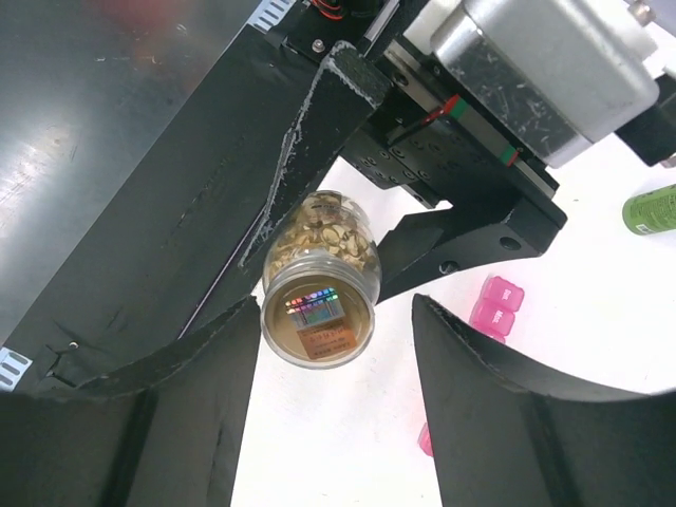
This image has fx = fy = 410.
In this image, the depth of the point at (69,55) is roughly 16.3 in.
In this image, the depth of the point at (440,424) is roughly 4.1 in.
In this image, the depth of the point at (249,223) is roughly 16.7 in.
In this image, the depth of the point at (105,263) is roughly 15.5 in.
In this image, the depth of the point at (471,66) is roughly 3.3 in.
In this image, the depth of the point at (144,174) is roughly 16.2 in.
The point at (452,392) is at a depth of 3.7 in.
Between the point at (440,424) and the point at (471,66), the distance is 3.3 in.
